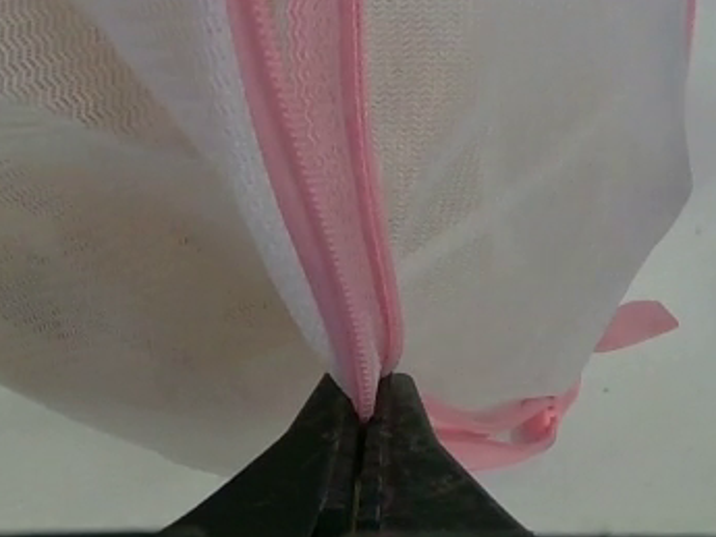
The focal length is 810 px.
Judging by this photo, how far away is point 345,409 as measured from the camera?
119 millimetres

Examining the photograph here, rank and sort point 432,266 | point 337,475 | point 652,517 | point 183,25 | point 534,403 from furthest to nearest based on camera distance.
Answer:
point 652,517 → point 534,403 → point 432,266 → point 183,25 → point 337,475

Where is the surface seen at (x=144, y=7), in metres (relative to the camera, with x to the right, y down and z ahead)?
(-0.048, -0.059, 0.188)

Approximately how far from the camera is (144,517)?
0.793ft

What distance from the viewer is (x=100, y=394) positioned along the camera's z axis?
0.738 feet

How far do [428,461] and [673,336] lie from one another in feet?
0.99

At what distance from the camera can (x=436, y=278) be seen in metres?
0.26

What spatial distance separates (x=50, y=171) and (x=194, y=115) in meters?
0.04

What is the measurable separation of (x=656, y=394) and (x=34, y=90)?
29.5cm

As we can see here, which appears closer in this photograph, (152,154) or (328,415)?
(328,415)

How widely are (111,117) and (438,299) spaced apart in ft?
0.38

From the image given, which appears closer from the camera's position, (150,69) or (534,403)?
(150,69)

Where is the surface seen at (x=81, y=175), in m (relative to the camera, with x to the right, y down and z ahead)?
(-0.067, -0.023, 0.203)

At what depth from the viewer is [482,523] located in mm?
78

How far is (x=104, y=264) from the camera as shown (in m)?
0.21

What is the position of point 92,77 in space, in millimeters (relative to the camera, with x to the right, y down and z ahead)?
(-62, -45, 196)

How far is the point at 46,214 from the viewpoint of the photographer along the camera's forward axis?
0.668 ft

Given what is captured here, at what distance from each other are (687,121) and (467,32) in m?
0.13

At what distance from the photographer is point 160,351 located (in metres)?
0.23

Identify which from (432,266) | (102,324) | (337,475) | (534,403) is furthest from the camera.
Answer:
(534,403)

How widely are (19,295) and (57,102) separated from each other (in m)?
0.05

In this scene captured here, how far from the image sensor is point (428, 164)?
0.25 m

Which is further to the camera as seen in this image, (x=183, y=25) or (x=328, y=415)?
(x=183, y=25)
